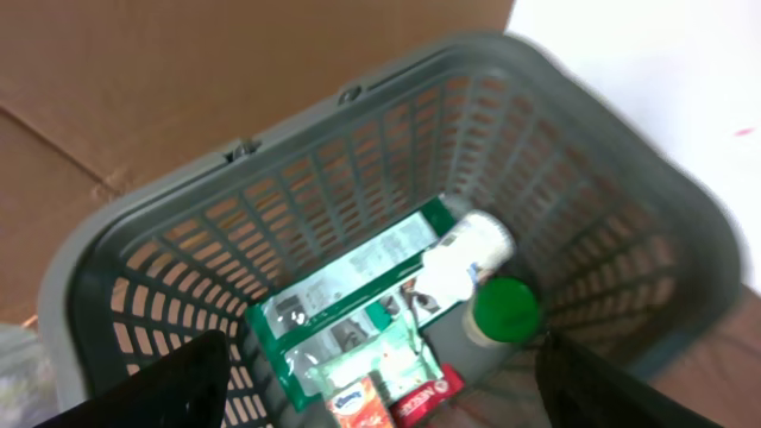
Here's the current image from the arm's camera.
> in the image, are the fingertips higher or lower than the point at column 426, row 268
Lower.
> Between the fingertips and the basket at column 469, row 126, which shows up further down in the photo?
The fingertips.
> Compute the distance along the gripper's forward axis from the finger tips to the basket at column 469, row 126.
About 35.6 centimeters.
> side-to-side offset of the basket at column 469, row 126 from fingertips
9.5 centimeters right.
